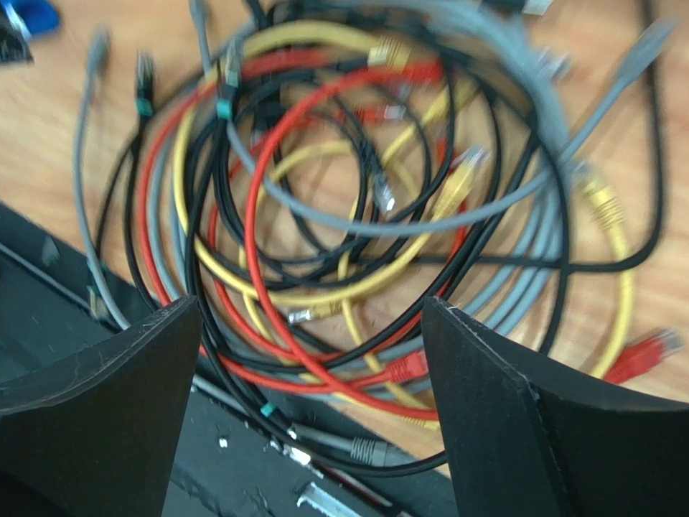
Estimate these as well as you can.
Prompt: what depth is the black rail at pixel [30, 266] at
Reply in plain English.
Response: Close to 38.1 cm.

Prompt: Estimate how far from the lens the spot at pixel [250, 296] is. Reply in plain English.
Response: I'd say 29.8 cm.

Prompt: How far back from the lens is the spot at pixel [635, 339]? Reply in plain English.
Response: The camera is 27.2 cm from the spot at pixel [635, 339].

